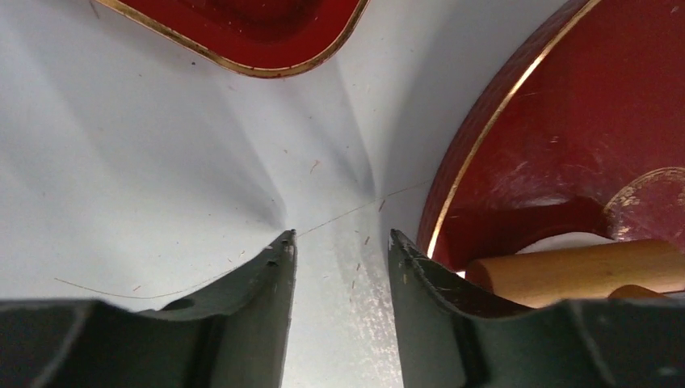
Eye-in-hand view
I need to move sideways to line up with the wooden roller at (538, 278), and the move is 9.1cm right.
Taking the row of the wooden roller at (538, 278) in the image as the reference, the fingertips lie above it.
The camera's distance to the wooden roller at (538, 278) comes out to 16.0cm.
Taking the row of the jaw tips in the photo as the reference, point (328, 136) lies above it.
